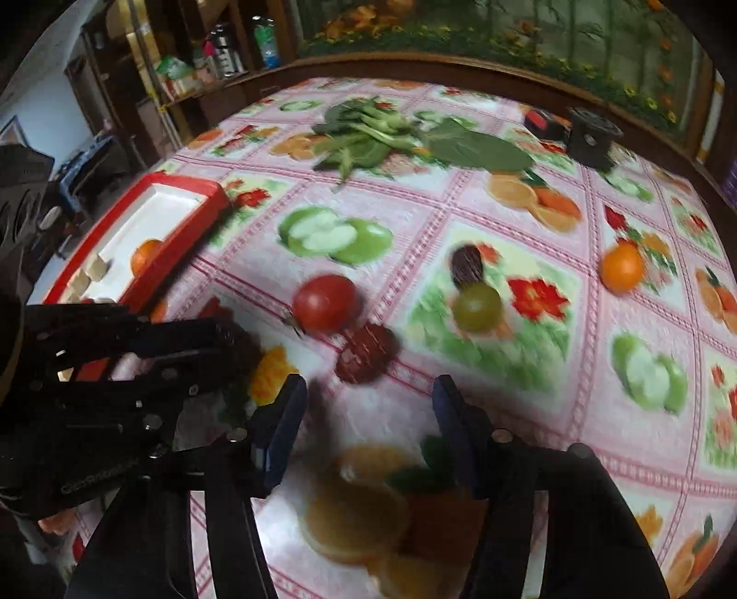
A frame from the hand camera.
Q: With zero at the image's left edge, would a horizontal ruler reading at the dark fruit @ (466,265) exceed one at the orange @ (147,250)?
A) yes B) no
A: A
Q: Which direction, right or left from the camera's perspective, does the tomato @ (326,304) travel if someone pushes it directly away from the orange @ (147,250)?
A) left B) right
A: B
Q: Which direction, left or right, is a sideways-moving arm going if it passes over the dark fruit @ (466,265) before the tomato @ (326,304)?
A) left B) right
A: A
